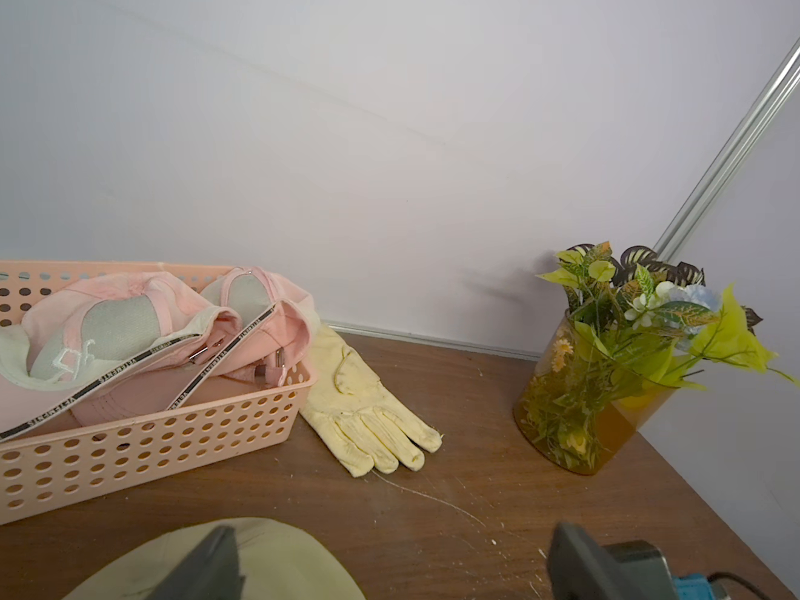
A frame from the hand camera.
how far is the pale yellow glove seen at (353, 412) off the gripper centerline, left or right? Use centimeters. Left by 4.0 cm
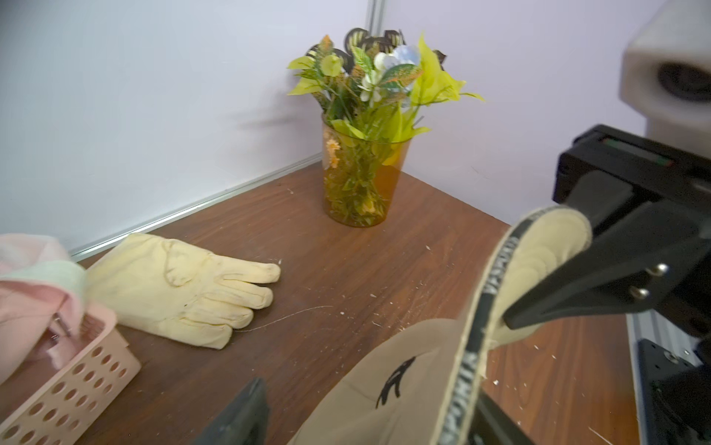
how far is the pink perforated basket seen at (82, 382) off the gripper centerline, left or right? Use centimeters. Left by 23.3 cm
